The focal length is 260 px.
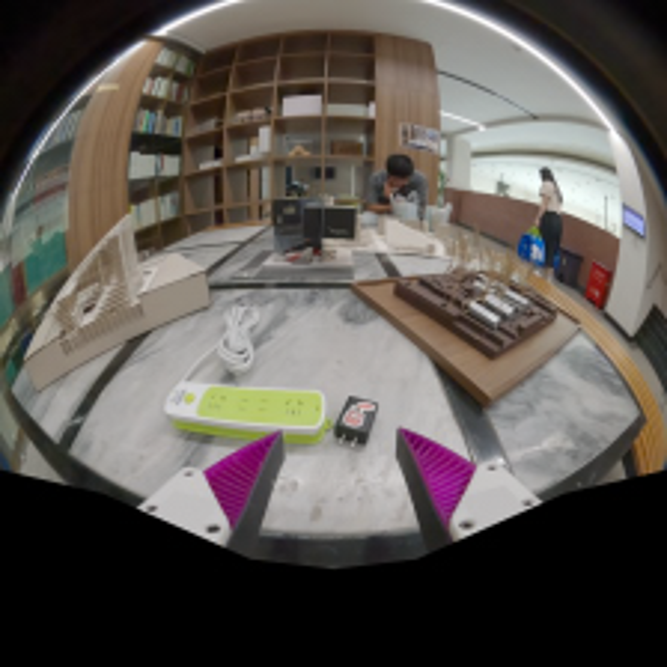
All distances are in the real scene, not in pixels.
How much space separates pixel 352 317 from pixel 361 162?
2.936 metres

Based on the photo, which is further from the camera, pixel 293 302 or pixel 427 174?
pixel 427 174

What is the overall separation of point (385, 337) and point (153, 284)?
0.503 metres

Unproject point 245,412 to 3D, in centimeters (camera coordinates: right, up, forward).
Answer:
(-9.8, -8.8, 26.8)

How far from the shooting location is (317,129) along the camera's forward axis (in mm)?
2509

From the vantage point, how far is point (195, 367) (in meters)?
0.359

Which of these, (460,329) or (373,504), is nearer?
(373,504)

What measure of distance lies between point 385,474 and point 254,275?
0.647 meters

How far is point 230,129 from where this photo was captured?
211.0 centimetres

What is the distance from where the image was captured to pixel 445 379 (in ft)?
1.184

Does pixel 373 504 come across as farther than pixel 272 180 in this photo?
No

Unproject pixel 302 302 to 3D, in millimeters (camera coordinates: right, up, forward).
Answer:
(-71, 68, 575)

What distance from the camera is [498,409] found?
302mm

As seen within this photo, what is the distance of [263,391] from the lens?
29.7cm

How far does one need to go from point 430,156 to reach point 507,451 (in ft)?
9.880

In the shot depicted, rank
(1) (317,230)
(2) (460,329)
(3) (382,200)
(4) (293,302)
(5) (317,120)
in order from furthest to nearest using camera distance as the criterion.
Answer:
(5) (317,120) > (3) (382,200) > (1) (317,230) > (4) (293,302) > (2) (460,329)

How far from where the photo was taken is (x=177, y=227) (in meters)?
2.525

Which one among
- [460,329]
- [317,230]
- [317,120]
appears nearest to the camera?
[460,329]

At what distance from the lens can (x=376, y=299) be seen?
21.48 inches

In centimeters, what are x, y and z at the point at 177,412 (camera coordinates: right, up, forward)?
(-18.6, -9.4, 25.8)

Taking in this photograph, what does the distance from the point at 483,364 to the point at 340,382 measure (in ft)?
0.793

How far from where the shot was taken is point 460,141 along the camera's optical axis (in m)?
5.119

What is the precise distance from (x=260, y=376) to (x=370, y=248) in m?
0.826
